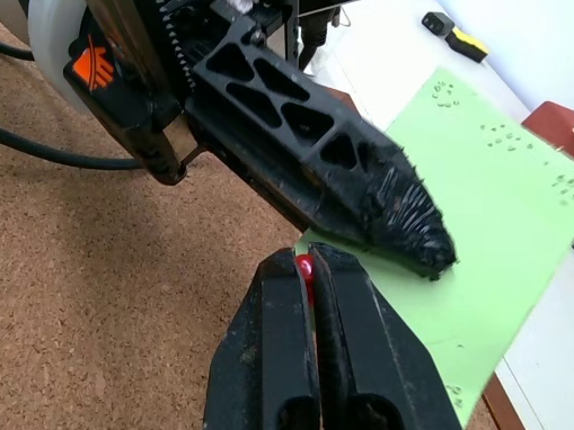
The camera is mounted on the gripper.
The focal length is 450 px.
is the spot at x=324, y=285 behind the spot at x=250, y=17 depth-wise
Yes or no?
No.
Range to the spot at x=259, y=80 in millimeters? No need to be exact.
104 millimetres.
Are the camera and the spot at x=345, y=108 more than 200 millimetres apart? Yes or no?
No.
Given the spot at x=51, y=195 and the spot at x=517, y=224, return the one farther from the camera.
The spot at x=51, y=195.
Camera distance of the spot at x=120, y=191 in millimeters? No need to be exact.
193 millimetres.
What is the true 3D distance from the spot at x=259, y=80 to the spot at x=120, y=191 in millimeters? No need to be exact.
113 millimetres.
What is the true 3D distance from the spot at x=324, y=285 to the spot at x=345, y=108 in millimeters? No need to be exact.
43 millimetres.
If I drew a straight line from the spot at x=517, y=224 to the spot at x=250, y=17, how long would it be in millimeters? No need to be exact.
84 millimetres.
